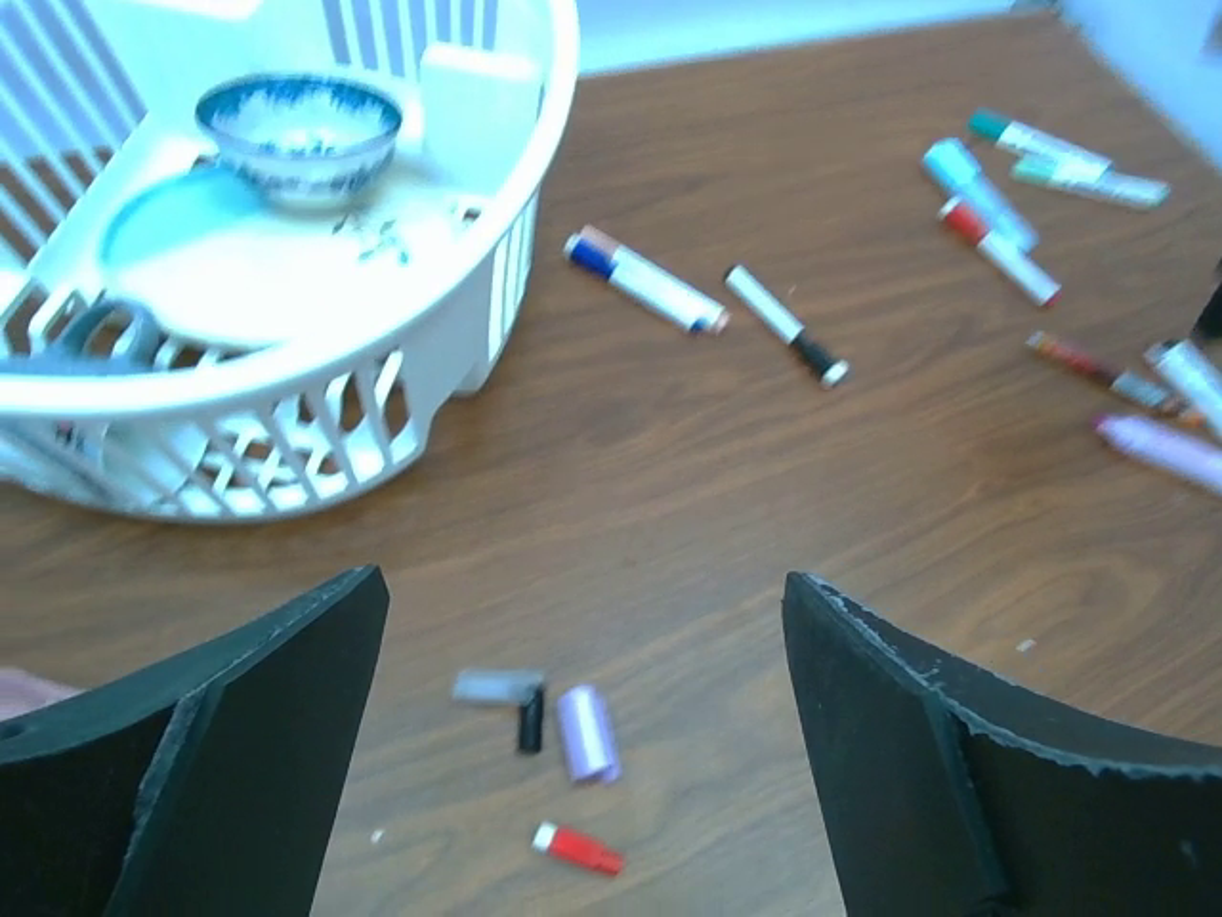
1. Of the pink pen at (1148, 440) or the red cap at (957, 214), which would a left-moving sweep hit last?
the red cap
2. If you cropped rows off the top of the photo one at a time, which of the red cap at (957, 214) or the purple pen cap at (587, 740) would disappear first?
the red cap
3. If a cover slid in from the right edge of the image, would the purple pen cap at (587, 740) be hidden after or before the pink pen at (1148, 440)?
after
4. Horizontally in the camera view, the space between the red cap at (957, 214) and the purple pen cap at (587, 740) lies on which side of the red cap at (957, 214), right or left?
left
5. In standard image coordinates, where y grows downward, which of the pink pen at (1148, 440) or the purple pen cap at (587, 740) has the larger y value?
the purple pen cap
